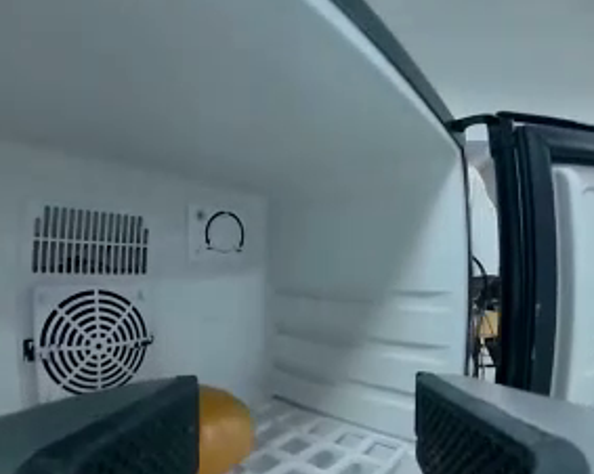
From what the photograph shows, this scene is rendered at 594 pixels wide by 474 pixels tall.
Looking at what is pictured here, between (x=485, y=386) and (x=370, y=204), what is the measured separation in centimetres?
18.8

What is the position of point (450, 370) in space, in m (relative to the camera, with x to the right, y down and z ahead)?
(0.109, 0.097, 0.207)

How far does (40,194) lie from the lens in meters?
0.175

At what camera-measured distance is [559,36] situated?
1738 millimetres

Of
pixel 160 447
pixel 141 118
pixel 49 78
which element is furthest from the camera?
pixel 141 118

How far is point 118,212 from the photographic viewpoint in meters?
0.218

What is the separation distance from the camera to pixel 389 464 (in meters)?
0.193

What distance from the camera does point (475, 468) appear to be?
0.183 feet

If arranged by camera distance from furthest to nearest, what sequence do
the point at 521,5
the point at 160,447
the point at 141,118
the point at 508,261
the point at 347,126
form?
the point at 521,5 → the point at 508,261 → the point at 347,126 → the point at 141,118 → the point at 160,447

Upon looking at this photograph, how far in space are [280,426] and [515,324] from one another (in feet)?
0.676

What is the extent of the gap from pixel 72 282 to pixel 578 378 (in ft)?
1.203

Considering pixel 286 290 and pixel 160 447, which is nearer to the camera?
pixel 160 447

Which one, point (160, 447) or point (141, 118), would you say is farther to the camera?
point (141, 118)

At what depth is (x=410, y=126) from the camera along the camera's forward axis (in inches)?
6.60

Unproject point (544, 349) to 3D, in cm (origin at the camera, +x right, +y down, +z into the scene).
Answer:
(16.4, 7.7, 17.4)

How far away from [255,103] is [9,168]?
0.161 m

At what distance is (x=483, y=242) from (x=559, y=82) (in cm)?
265.4

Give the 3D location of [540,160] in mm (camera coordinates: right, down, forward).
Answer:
(166, -51, 181)

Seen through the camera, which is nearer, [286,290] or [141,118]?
[141,118]

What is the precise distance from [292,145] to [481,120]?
0.137 metres

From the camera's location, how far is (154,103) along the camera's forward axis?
13.2cm

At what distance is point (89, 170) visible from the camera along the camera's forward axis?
196mm

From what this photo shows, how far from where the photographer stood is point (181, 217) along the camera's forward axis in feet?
0.850
